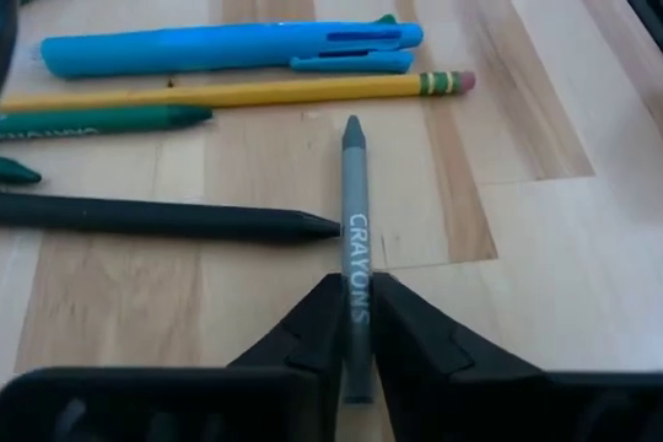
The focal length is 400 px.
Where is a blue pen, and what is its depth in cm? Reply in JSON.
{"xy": [322, 47], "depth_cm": 12.4}
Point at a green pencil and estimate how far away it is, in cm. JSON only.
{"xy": [136, 118], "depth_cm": 11.3}
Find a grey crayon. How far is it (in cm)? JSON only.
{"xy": [357, 274], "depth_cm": 9.7}
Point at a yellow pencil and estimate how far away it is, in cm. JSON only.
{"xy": [434, 84], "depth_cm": 12.3}
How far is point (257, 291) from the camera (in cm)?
9.7
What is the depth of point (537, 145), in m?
0.119
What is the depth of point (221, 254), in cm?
10.1
